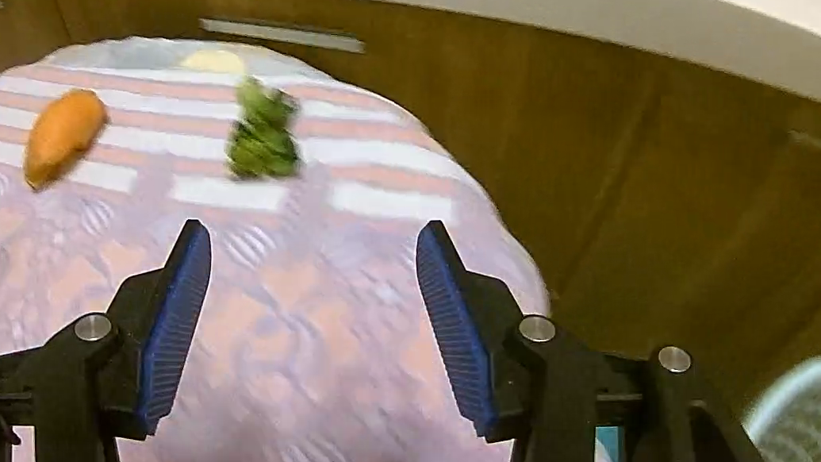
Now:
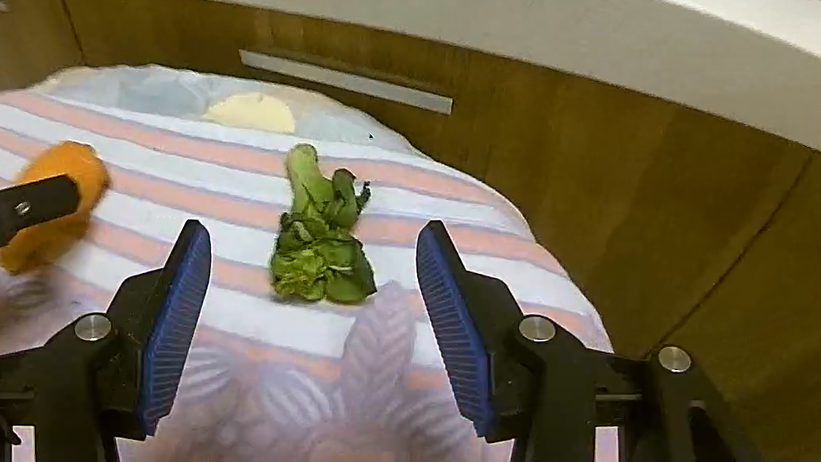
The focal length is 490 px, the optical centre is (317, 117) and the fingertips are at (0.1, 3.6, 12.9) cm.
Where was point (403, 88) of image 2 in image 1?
[325, 35]
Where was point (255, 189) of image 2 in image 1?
[220, 112]
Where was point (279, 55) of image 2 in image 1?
[229, 20]
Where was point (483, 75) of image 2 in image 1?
[391, 21]
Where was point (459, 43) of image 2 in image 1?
out of view
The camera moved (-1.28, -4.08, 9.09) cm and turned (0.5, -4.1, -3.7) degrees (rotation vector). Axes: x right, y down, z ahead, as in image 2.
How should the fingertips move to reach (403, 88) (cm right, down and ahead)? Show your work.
Match in image 1: (325, 35)
Lens distortion: small
Corrected for the turn = (325, 35) rotated by (-0.5, 4.1, 3.7) degrees = (365, 41)
Shift in y = 41 - 88 = -47 px
Pixels from centre = 41 - 117 = -76 px
Depth = (focal length * move down - pixels from centre * move ahead) / shift = (490 * (-4.08) - (-76) * 9.09) / (-47) = (-1999.2 - (-690.84)) / (-47) = -1308.36 / (-47) = 27.8 cm
Right of the camera = (x - centre x) * depth / focal length = (403 - 317) * 27.8 / 490 = 4.9 cm
Down from the camera = (y - centre y) * depth / focal length = (88 - 117) * 27.8 / 490 = -1.6 cm
From the fingertips = (right, down, depth) - fingertips = (4.9, -1.6, 27.8) - (0.1, 3.6, 12.9) = (4.8, -5.2, 14.9) cm
If I closed now, would that point be between the fingertips? no
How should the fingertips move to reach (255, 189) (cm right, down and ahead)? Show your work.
Match in image 1: (220, 112)
Lens distortion: small
Corrected for the turn = (220, 112) rotated by (-0.5, 4.1, 3.7) degrees = (256, 111)
Shift in y = 111 - 189 = -78 px
Pixels from centre = 111 - 117 = -6 px
Depth = (focal length * move down - pixels from centre * move ahead) / shift = (490 * (-4.08) - (-6) * 9.09) / (-78) = (-1999.2 - (-54.54)) / (-78) = -1944.66 / (-78) = 24.9 cm
Right of the camera = (x - centre x) * depth / focal length = (255 - 317) * 24.9 / 490 = -3.2 cm
Down from the camera = (y - centre y) * depth / focal length = (189 - 117) * 24.9 / 490 = 3.7 cm
From the fingertips = (right, down, depth) - fingertips = (-3.2, 3.7, 24.9) - (0.1, 3.6, 12.9) = (-3.3, 0.1, 12.0) cm
If I closed now, would that point be between the fingertips? no
